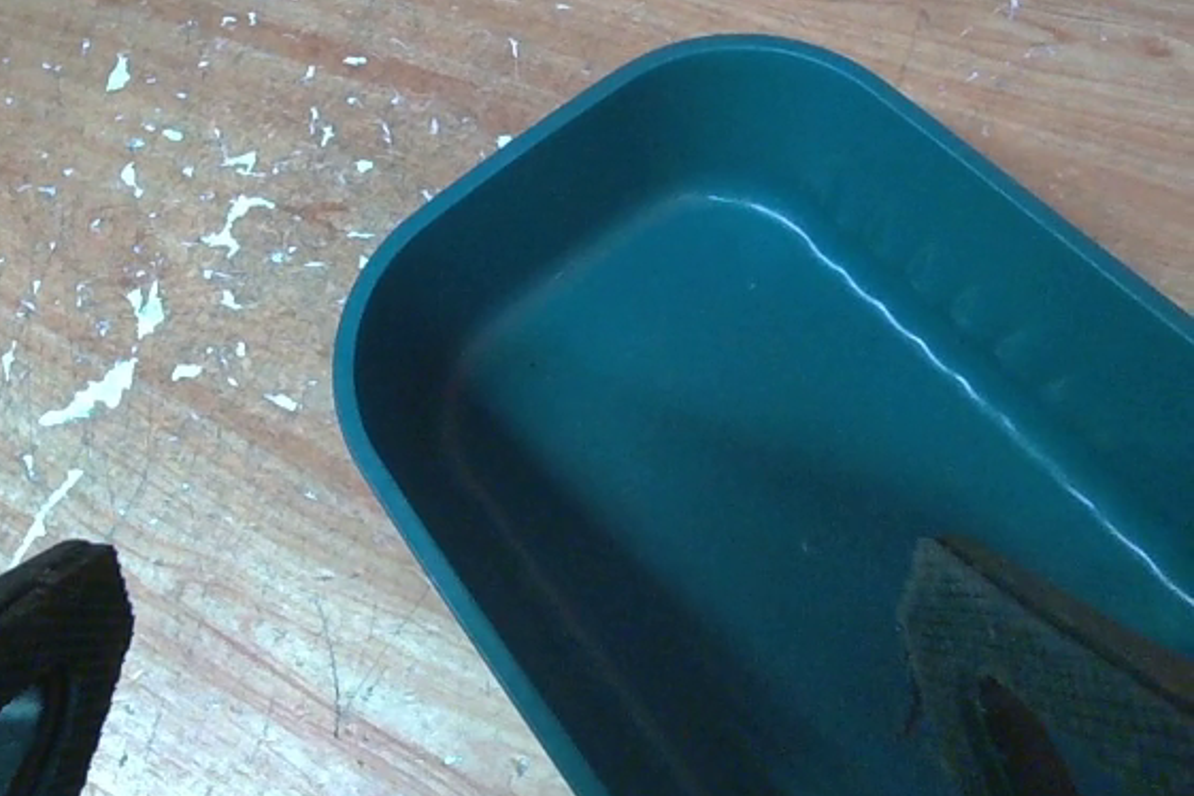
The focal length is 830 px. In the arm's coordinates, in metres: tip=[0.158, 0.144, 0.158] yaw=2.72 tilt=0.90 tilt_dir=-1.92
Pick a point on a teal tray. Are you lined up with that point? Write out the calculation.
Teal tray: pixel (737, 337)
Spot straight below the gripper: (574, 628)
Gap right in the image ≈ 0.054 m
Gap up in the image ≈ 0.083 m
Image right, in the arm's axes = (cos(yaw), sin(yaw)) = (cos(2.72), sin(2.72)) = (-0.912, 0.409)
Image up, in the arm's axes = (-sin(yaw), cos(yaw)) = (-0.409, -0.912)
Move = gap right × image right + gap up × image up = 0.054 × (-0.912, 0.409) + 0.083 × (-0.409, -0.912) = (-0.083, -0.054) m
Target = tip + move = (0.158, 0.144) + (-0.083, -0.054) = (0.075, 0.090) m
Distance to move = √((-0.083)² + (-0.054)²) = 0.099 m
Lined up (within 0.02 m)? 0.099 ≥ 0.02, so no
